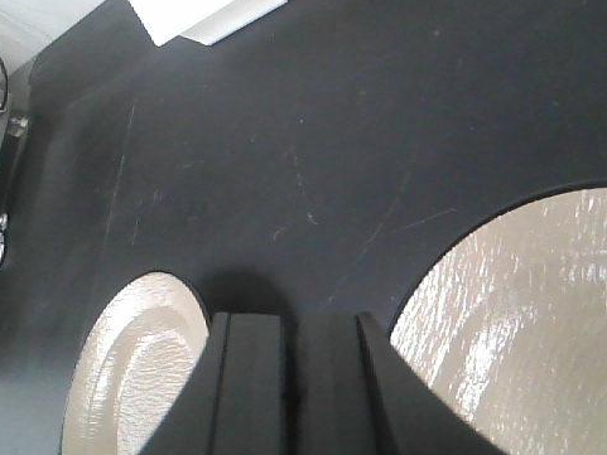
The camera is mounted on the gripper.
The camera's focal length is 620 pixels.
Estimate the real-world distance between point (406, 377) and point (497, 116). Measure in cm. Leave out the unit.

31.2

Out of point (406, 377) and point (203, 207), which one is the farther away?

point (203, 207)

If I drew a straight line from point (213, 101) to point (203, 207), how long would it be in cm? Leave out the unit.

11.6

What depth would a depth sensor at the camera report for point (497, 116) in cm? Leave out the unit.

37.4

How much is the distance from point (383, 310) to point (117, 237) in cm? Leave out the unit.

39.0

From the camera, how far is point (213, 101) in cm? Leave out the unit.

62.2

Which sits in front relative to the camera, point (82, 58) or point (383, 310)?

point (383, 310)

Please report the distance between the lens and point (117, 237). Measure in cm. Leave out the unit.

69.1

